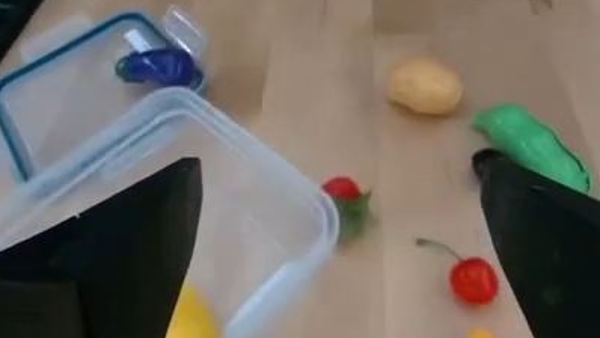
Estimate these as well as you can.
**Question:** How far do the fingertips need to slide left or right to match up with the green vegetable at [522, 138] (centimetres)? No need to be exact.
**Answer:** 14 cm to the right.

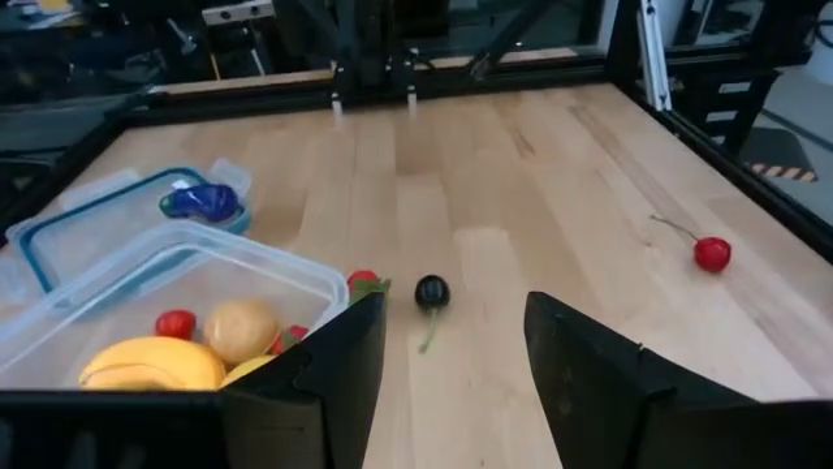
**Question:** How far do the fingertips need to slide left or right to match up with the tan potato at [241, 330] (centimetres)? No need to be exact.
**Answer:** 12 cm to the left.

